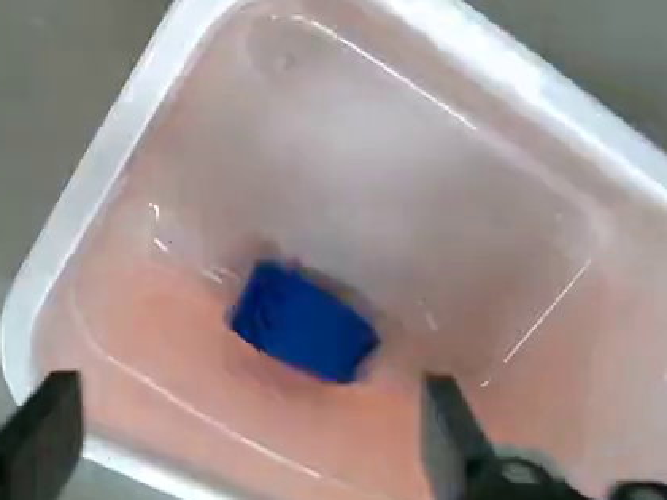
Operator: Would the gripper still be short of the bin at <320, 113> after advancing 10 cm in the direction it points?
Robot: yes
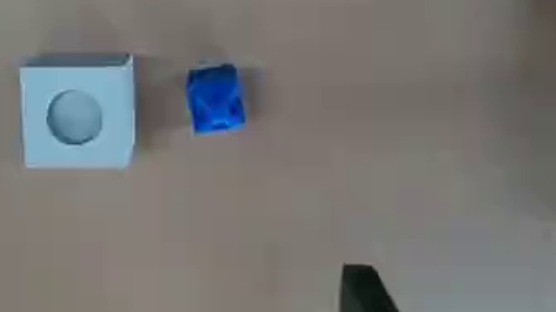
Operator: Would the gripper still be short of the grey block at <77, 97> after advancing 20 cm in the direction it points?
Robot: yes
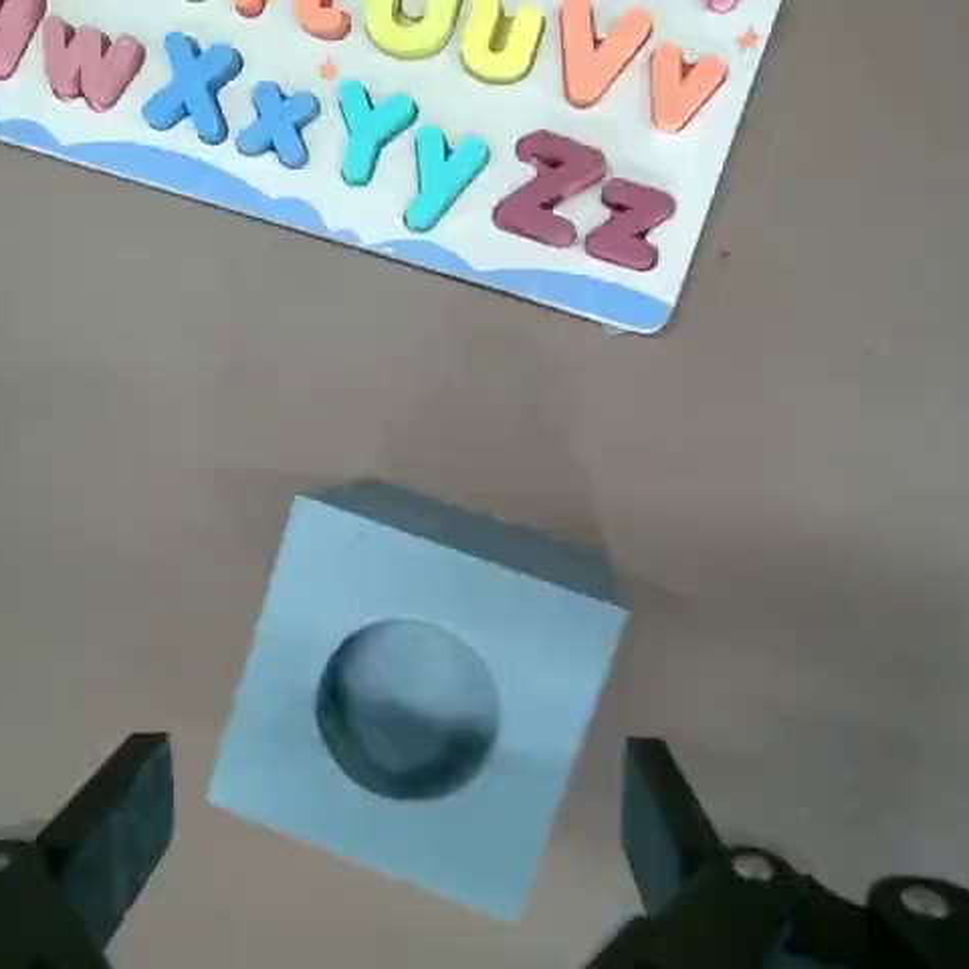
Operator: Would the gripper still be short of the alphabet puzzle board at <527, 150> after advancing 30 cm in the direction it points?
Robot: no
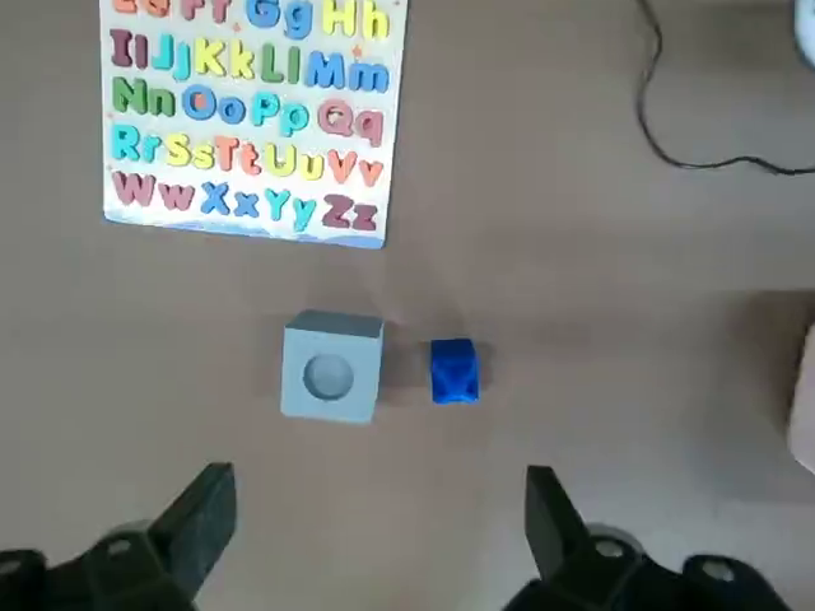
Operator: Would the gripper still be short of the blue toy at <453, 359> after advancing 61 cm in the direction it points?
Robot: no
